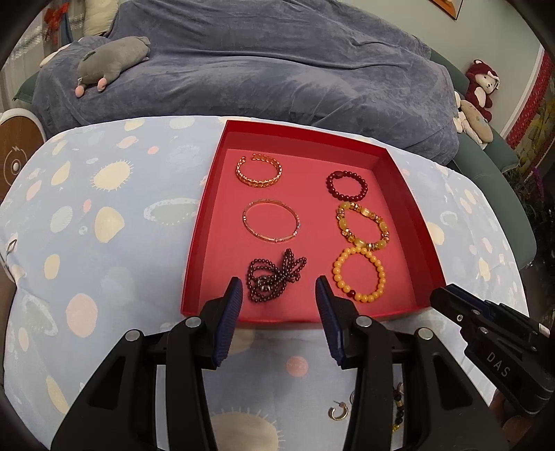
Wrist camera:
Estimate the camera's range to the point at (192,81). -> 594mm or so.
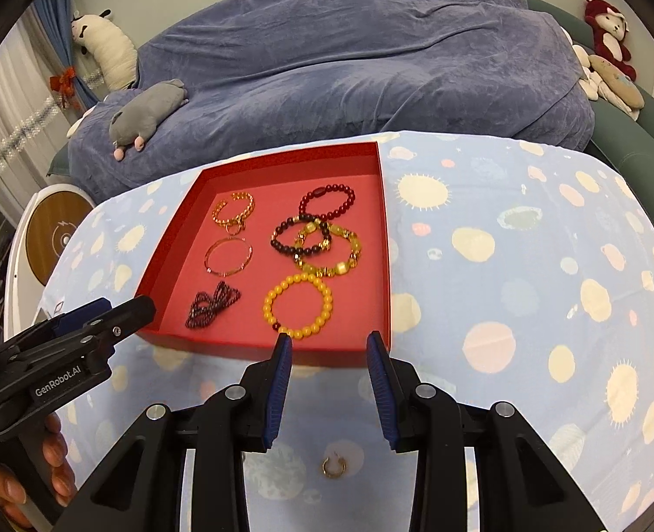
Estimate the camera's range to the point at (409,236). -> 260mm or so.
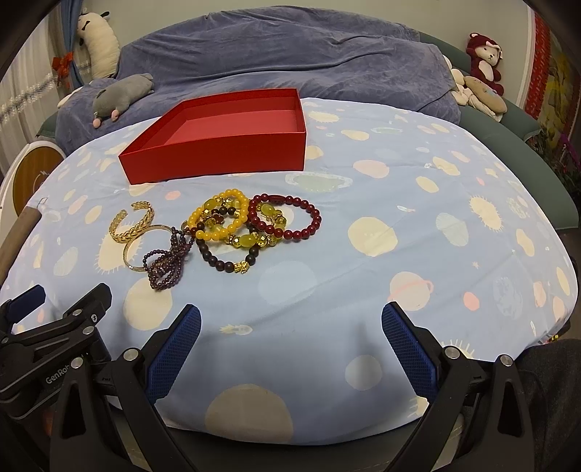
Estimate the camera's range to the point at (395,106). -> 811mm or so.
